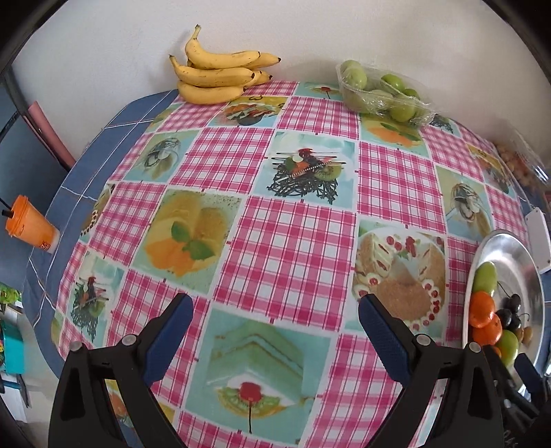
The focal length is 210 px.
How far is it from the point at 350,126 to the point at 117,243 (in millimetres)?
384

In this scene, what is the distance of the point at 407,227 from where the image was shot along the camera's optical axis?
0.679ft

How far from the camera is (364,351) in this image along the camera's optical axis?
0.160 metres

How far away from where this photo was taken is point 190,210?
9.61 inches

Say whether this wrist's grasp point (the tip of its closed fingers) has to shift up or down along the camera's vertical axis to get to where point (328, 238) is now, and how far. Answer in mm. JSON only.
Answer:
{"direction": "up", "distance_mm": 33}

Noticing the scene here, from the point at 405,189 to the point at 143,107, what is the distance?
2.152ft

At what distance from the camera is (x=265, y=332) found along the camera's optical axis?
0.178 meters

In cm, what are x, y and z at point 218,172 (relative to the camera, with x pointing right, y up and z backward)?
(-7.5, 8.6, -26.7)

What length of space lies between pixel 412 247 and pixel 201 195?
257mm

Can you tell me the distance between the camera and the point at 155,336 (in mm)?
69

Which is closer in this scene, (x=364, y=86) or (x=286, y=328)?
(x=286, y=328)

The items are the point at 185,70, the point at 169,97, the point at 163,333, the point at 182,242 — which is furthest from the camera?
the point at 169,97

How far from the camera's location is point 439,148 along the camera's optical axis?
255 mm

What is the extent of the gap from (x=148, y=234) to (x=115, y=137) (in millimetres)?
376

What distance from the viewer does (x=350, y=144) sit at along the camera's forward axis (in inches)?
10.46

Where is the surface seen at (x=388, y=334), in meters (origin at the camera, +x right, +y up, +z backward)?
(0.049, -0.042, -0.074)

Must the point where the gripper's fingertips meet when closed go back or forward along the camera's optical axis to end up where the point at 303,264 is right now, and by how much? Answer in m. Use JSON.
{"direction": "forward", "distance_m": 0.073}

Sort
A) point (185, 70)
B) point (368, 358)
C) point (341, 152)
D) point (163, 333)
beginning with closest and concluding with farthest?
1. point (163, 333)
2. point (368, 358)
3. point (341, 152)
4. point (185, 70)

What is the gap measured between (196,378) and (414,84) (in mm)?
591

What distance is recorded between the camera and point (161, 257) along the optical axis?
0.221 m

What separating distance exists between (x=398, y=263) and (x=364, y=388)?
0.426 ft

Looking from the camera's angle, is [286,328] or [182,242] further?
[182,242]

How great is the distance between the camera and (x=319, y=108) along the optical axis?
31.9cm

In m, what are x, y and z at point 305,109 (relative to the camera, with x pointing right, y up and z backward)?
(0.054, 0.220, -0.316)

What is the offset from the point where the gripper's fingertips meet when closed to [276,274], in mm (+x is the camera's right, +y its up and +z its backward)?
(2, -2, -71)

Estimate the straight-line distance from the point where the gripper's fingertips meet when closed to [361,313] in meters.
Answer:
0.056

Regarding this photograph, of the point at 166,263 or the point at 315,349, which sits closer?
the point at 315,349
